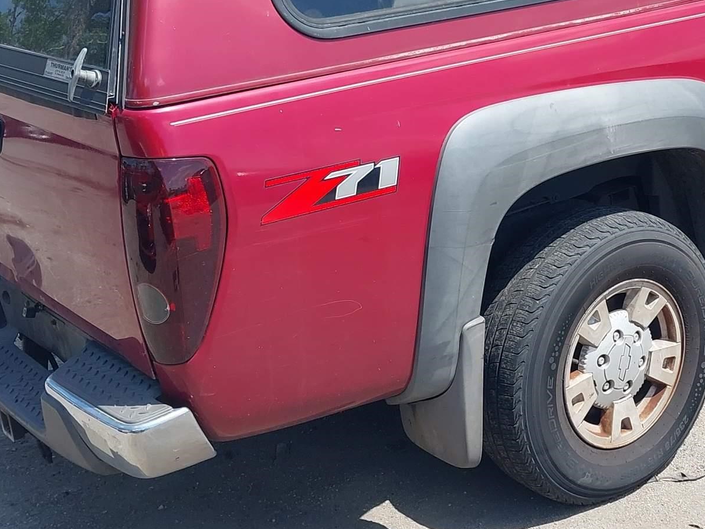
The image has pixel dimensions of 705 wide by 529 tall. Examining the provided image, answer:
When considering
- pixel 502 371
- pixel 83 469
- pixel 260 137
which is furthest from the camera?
pixel 83 469

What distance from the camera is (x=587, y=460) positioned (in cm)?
344

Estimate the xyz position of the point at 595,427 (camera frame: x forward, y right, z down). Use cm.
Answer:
(349, 72, 48)

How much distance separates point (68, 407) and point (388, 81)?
110cm

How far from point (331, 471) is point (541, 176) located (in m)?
1.36

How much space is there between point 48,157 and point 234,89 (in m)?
0.61

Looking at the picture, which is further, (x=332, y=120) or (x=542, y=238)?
(x=542, y=238)

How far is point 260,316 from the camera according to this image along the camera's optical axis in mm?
2823

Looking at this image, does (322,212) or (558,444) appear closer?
(322,212)

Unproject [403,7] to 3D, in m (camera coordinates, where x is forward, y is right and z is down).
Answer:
(2.94, 0.13, -0.65)

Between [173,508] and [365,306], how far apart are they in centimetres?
127

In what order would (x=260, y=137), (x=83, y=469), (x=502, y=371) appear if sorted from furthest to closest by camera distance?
(x=83, y=469)
(x=502, y=371)
(x=260, y=137)

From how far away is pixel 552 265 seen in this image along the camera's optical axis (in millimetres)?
3223

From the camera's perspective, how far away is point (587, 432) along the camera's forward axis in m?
3.44

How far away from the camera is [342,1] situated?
287cm

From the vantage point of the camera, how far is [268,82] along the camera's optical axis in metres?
2.74

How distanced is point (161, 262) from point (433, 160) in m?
0.70

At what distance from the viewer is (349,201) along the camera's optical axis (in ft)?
9.31

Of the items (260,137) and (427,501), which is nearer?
(260,137)

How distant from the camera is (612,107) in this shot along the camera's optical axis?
319 centimetres

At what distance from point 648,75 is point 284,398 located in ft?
4.47

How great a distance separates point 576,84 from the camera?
10.4 feet

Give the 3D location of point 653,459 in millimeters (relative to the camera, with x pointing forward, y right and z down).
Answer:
(3570, 914, 596)
